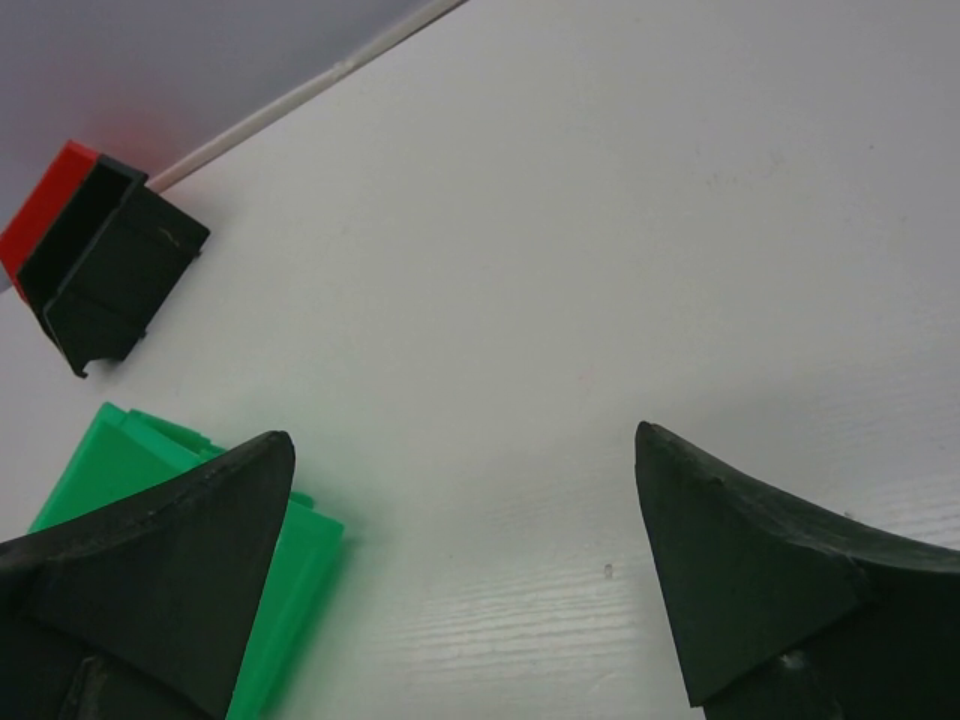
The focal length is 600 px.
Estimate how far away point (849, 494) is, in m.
0.213
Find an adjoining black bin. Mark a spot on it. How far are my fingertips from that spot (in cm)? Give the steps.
Where the fingertips would meet: at (462, 441), depth ≈ 14.9 cm
Adjoining black bin: at (117, 246), depth ≈ 49.2 cm
Ahead = object depth - fingertip depth = 49.2 - 14.9 = 34.3 cm
Right of the fingertips ≈ -30.1 cm
Down from the fingertips ≈ -11.8 cm
Distance = √(ahead² + right² + down²) = √(34.3² + (-30.1)² + (-11.8)²) = 47.1 cm
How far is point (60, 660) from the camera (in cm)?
6.8
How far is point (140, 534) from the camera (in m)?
0.084
